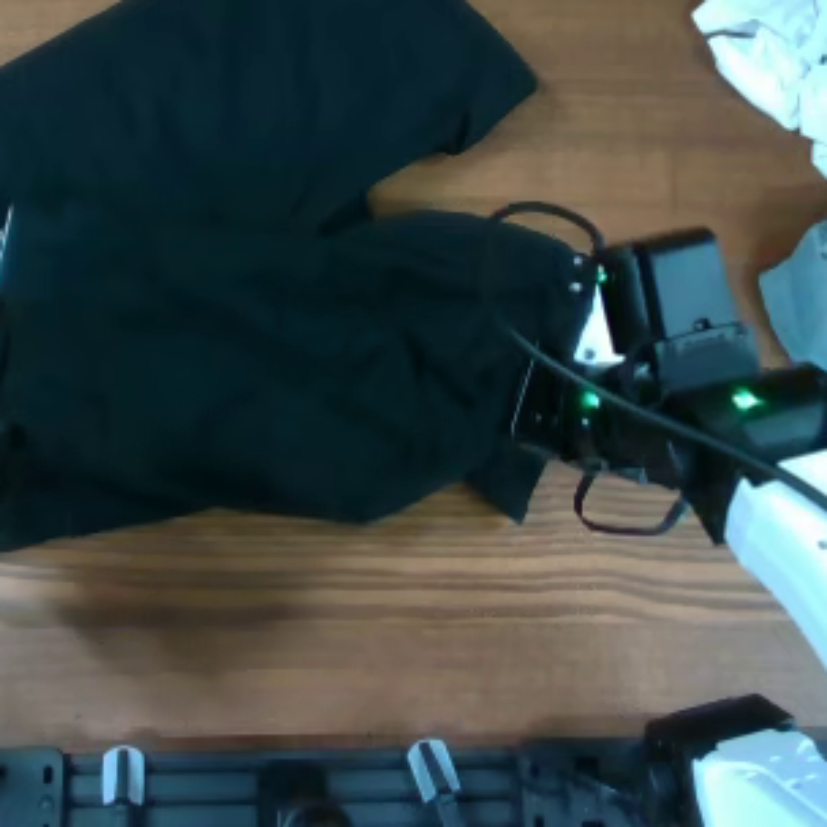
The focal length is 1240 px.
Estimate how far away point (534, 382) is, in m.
0.73
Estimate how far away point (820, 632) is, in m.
0.52
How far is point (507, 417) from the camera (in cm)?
72.2
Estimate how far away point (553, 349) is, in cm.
73.0
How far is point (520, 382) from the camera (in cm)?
72.3
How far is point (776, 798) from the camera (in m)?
0.61
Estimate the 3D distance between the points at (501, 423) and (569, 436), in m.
0.04
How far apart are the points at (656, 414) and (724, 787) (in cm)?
21.2
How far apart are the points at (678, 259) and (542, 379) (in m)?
0.14
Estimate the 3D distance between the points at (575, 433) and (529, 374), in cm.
4.4
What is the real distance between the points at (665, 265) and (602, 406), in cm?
10.1
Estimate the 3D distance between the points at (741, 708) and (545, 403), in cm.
20.5
